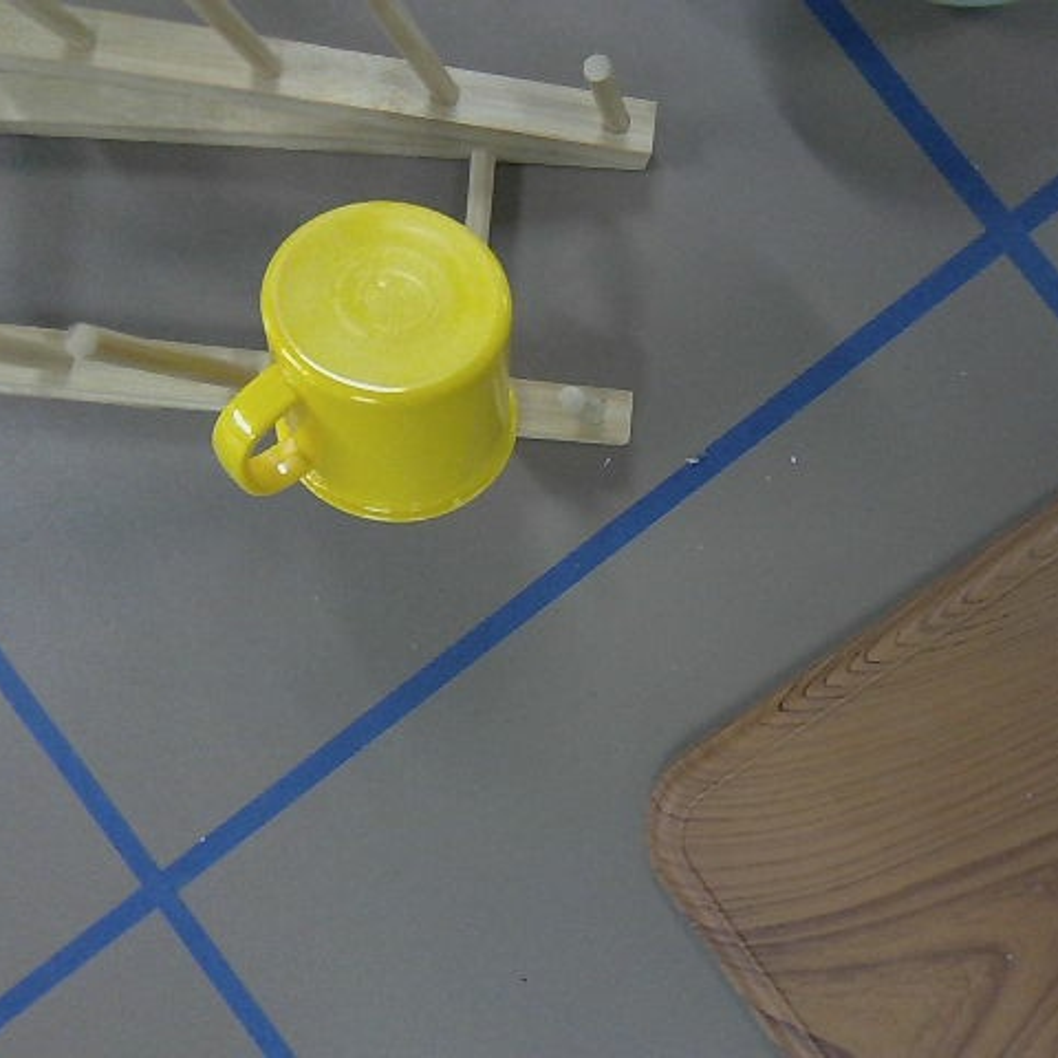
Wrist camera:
How far is the yellow mug from where the picture was taken? [millimetres] No need to be exact. Format: JSON
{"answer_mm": 265}

the yellow mug how wide
[millimetres] No need to be exact. Format: JSON
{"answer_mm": 67}

Give the true size of the yellow mug along its longest axis. [millimetres] No need to be exact. Format: JSON
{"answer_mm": 95}

